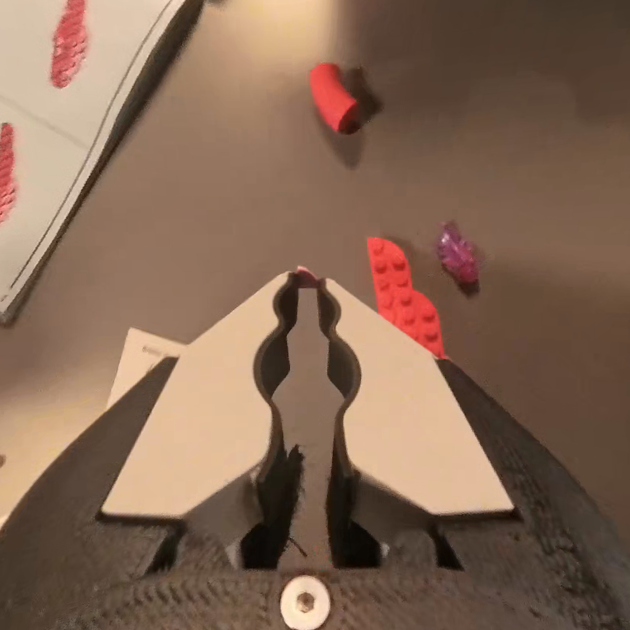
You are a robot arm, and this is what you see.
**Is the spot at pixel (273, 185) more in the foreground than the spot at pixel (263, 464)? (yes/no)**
no

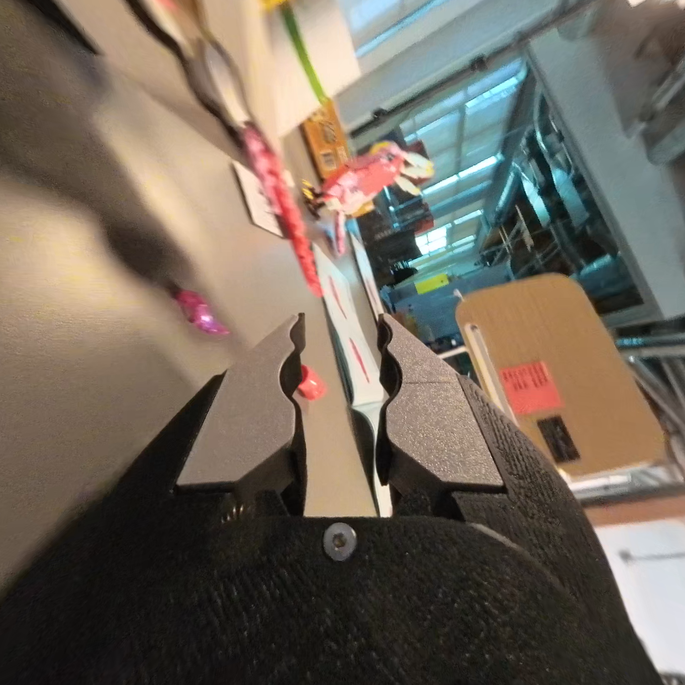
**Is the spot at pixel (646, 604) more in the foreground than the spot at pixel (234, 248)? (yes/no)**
no

